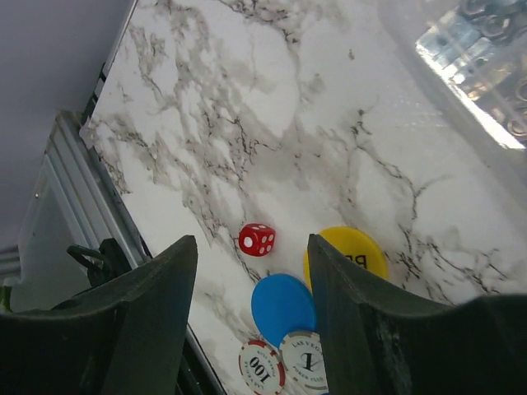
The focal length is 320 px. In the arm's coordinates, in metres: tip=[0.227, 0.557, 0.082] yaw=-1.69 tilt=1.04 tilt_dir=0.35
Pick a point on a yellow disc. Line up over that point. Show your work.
Yellow disc: pixel (352, 242)
Going straight down, the gripper lands at: (317, 231)
Error right in the picture ≈ 0.024 m
Error up in the picture ≈ -0.005 m
Picture right, in the arm's axes = (cos(yaw), sin(yaw)) = (cos(-1.69), sin(-1.69)) = (-0.119, -0.993)
Picture up, in the arm's axes = (-sin(yaw), cos(yaw)) = (0.993, -0.119)
Move = error right × picture right + error up × picture up = 0.024 × (-0.119, -0.993) + (-0.005) × (0.993, -0.119) = (-0.008, -0.023) m
Goal = tip + move = (0.227, 0.557) + (-0.008, -0.023) = (0.219, 0.534) m
Distance to move = √((-0.008)² + (-0.023)²) = 0.024 m
Lined up before moving (within 0.02 m)? 0.024 ≥ 0.02, so no
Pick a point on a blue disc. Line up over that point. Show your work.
Blue disc: pixel (282, 304)
Going straight down, the gripper lands at: (317, 231)
Error right in the picture ≈ -0.023 m
Error up in the picture ≈ -0.049 m
Picture right, in the arm's axes = (cos(yaw), sin(yaw)) = (cos(-1.69), sin(-1.69)) = (-0.119, -0.993)
Picture up, in the arm's axes = (-sin(yaw), cos(yaw)) = (0.993, -0.119)
Move = error right × picture right + error up × picture up = -0.023 × (-0.119, -0.993) + (-0.049) × (0.993, -0.119) = (-0.046, 0.029) m
Goal = tip + move = (0.227, 0.557) + (-0.046, 0.029) = (0.181, 0.586) m
Distance to move = √((-0.046)² + 0.029²) = 0.054 m
Lined up before moving (within 0.02 m)? 0.054 ≥ 0.02, so no
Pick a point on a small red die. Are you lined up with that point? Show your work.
Small red die: pixel (257, 236)
Going straight down, the gripper lands at: (317, 231)
Error right in the picture ≈ -0.035 m
Error up in the picture ≈ -0.004 m
Picture right, in the arm's axes = (cos(yaw), sin(yaw)) = (cos(-1.69), sin(-1.69)) = (-0.119, -0.993)
Picture up, in the arm's axes = (-sin(yaw), cos(yaw)) = (0.993, -0.119)
Move = error right × picture right + error up × picture up = -0.035 × (-0.119, -0.993) + (-0.004) × (0.993, -0.119) = (0.000, 0.035) m
Goal = tip + move = (0.227, 0.557) + (0.000, 0.035) = (0.227, 0.592) m
Distance to move = √(0.000² + 0.035²) = 0.035 m
Lined up (within 0.02 m)? 0.035 ≥ 0.02, so no
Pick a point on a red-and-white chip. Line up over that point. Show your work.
Red-and-white chip: pixel (262, 370)
Going straight down, the gripper lands at: (317, 231)
Error right in the picture ≈ -0.046 m
Error up in the picture ≈ -0.102 m
Picture right, in the arm's axes = (cos(yaw), sin(yaw)) = (cos(-1.69), sin(-1.69)) = (-0.119, -0.993)
Picture up, in the arm's axes = (-sin(yaw), cos(yaw)) = (0.993, -0.119)
Move = error right × picture right + error up × picture up = -0.046 × (-0.119, -0.993) + (-0.102) × (0.993, -0.119) = (-0.096, 0.058) m
Goal = tip + move = (0.227, 0.557) + (-0.096, 0.058) = (0.131, 0.615) m
Distance to move = √((-0.096)² + 0.058²) = 0.112 m
Lined up before moving (within 0.02 m)? 0.112 ≥ 0.02, so no
